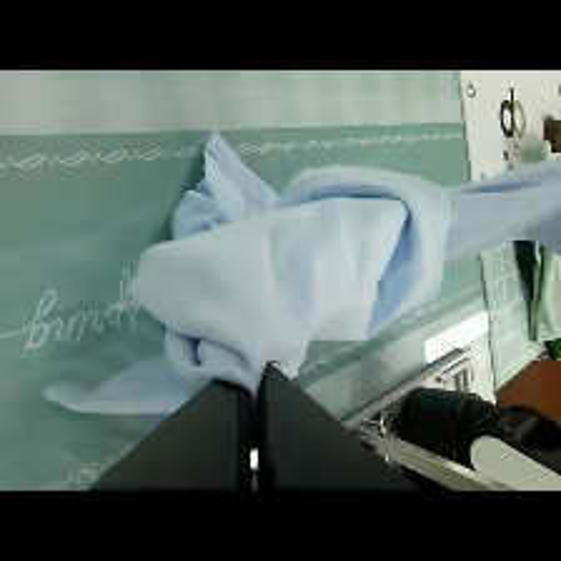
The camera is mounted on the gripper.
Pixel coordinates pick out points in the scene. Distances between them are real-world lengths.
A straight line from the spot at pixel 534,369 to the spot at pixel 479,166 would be 14.8 inches long.
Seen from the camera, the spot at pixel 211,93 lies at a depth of 21.6 inches.
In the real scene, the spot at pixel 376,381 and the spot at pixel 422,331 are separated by 4.7 inches, point to point.
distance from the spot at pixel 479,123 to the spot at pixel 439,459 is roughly 22.6 inches
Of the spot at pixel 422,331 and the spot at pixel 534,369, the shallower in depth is the spot at pixel 422,331.
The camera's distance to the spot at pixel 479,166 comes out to 36.5 inches.
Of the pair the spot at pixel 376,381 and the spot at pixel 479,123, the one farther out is the spot at pixel 479,123.
